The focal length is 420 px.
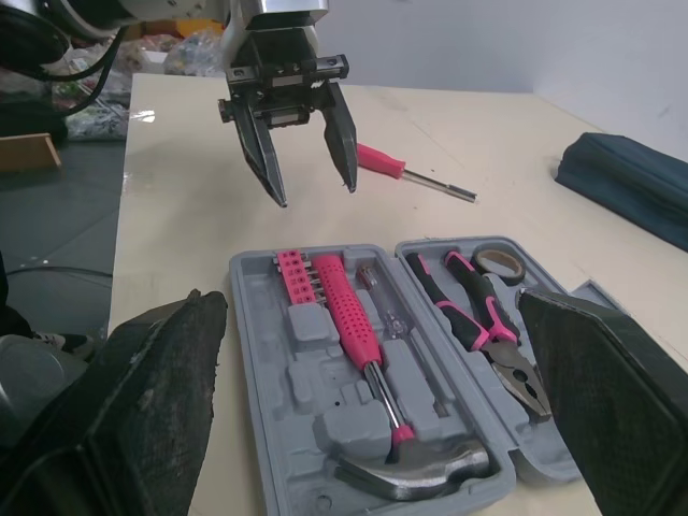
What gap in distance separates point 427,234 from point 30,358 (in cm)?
35.9

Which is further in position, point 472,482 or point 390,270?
point 390,270

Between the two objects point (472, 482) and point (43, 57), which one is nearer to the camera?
point (472, 482)

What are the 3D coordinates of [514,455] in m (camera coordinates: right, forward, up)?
(0.085, 0.215, -0.103)

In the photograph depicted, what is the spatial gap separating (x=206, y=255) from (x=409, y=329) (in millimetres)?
164

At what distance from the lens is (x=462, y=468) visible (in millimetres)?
204

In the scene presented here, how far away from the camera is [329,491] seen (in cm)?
19.1

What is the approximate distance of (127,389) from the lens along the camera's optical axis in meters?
0.058

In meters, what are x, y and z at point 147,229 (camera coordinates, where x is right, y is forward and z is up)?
(-0.164, 0.343, 0.020)

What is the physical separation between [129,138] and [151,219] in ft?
0.555

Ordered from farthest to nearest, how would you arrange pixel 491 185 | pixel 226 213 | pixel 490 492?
1. pixel 491 185
2. pixel 226 213
3. pixel 490 492

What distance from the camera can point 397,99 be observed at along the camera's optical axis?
28.82 inches

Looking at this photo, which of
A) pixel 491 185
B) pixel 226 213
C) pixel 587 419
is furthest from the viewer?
pixel 491 185

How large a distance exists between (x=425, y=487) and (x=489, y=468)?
3.6cm

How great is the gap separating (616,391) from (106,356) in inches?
3.14

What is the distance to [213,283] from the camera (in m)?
0.302

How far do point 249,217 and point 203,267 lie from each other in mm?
76

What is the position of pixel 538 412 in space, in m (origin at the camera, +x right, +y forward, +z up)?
(0.107, 0.236, -0.089)

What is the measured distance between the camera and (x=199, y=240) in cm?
33.9

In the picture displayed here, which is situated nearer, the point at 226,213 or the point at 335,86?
the point at 335,86

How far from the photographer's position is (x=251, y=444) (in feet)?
0.691

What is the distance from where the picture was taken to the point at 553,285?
1.096 feet

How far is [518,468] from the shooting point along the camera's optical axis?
213 mm
